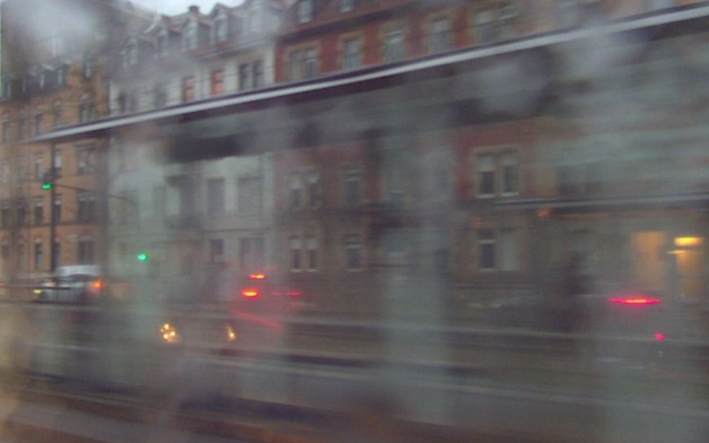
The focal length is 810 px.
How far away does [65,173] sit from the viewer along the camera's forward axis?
58.6 m

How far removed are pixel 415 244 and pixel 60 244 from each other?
30.0 m

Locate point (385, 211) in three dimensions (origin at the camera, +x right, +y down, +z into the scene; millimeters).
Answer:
(1519, -497, 43516)

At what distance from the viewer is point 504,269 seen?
39.8 m

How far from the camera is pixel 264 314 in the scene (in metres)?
6.05

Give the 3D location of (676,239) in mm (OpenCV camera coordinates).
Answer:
(6014, 360, 16421)

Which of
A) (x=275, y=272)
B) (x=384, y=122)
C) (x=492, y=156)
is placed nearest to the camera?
(x=275, y=272)

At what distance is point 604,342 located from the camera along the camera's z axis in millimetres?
14020

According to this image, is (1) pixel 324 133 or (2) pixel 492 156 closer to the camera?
(1) pixel 324 133

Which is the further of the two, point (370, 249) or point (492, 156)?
point (370, 249)

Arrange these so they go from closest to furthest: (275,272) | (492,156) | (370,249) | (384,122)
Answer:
1. (275,272)
2. (384,122)
3. (492,156)
4. (370,249)

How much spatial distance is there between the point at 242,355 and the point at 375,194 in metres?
37.2

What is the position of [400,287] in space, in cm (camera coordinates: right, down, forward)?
(227, 338, 4284)

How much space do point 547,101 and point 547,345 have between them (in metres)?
8.70

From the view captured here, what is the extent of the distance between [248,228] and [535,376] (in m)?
37.9

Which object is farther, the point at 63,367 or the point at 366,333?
the point at 366,333

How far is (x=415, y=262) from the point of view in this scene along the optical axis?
42.0 meters

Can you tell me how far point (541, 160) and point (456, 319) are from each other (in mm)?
22049

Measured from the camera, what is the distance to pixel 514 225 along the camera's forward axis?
39.5 m

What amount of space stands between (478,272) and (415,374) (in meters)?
29.2

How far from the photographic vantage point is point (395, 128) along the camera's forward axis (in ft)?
24.0

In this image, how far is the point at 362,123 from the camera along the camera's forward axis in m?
7.41

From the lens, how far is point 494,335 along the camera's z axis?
1500 centimetres
